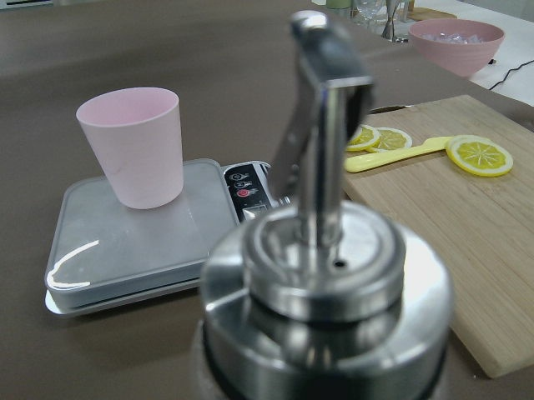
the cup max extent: 10.2 cm.
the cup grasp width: 6.5 cm.
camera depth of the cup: 26.8 cm.
